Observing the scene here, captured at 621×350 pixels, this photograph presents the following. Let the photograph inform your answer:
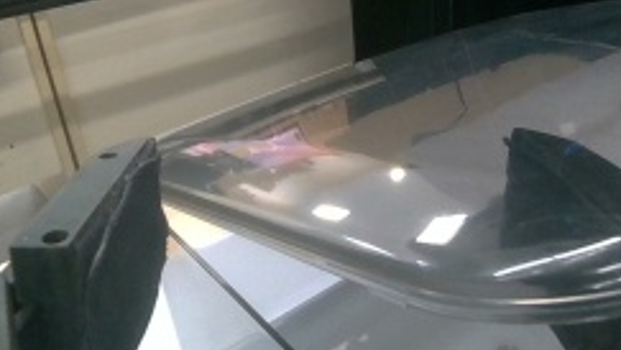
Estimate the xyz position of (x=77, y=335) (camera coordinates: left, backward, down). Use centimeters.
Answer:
(3.0, -7.1, 2.1)

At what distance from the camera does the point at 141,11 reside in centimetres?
136.7

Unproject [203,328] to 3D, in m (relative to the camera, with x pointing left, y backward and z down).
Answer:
(0.033, -0.171, 0.047)

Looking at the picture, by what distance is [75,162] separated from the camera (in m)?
1.395

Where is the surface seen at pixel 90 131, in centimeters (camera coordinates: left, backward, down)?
(56.7, -139.3, -11.2)

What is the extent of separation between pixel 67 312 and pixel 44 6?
95.5cm

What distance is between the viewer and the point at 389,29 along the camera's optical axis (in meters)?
1.431

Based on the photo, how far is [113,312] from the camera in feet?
0.258

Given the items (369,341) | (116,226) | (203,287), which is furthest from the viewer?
(369,341)

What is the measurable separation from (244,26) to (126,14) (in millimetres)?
349

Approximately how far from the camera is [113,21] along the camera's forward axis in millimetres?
1331

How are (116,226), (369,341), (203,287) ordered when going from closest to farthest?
(116,226) < (203,287) < (369,341)

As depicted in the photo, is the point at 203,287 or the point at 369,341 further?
the point at 369,341

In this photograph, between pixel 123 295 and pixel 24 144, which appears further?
pixel 24 144

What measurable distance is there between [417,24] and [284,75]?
46.5cm

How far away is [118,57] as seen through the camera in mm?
1371

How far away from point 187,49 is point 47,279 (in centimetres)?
148.8

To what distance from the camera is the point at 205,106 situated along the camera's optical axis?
62.39 inches

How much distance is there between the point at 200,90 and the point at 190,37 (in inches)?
6.21

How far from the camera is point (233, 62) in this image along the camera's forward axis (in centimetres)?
158.9

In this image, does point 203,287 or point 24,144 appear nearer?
point 203,287

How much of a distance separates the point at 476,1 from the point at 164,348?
136.8 cm

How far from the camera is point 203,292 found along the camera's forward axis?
0.151 metres
